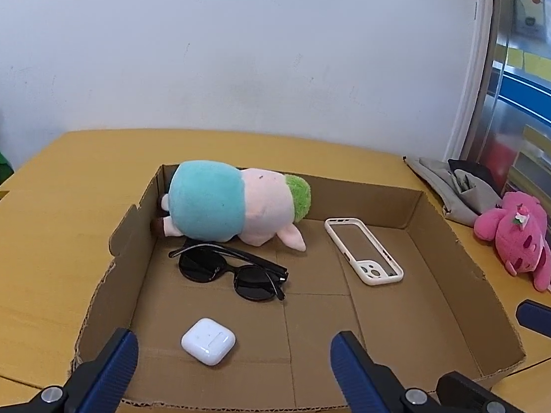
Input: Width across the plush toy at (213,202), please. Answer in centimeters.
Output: 8.8 centimeters
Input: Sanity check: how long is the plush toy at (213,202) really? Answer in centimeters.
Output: 18.5 centimeters
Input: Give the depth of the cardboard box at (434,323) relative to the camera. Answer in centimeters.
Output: 33.2 centimeters
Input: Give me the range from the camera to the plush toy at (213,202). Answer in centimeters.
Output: 35.2 centimeters
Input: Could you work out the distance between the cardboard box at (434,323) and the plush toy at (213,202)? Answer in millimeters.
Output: 325 millimeters
